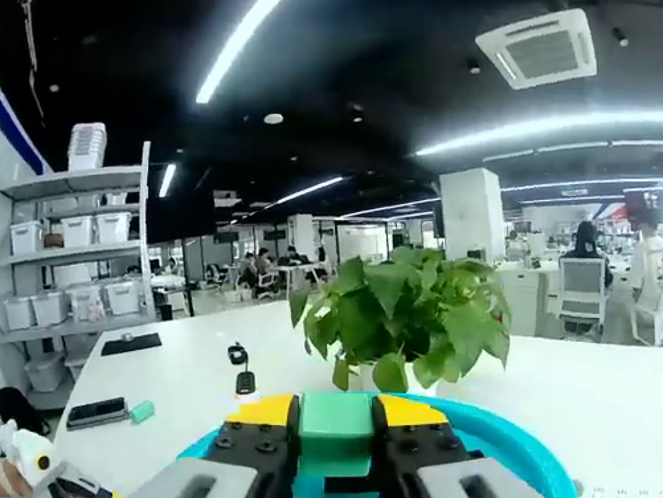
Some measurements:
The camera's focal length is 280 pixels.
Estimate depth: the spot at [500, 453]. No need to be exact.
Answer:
Depth: 10 centimetres.
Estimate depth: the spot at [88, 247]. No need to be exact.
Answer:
Depth: 137 centimetres.
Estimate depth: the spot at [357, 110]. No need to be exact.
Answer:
Depth: 300 centimetres.
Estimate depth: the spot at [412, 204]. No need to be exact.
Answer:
Depth: 601 centimetres.
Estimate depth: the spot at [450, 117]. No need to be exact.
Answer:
Depth: 301 centimetres.
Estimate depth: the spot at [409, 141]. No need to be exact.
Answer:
Depth: 384 centimetres.
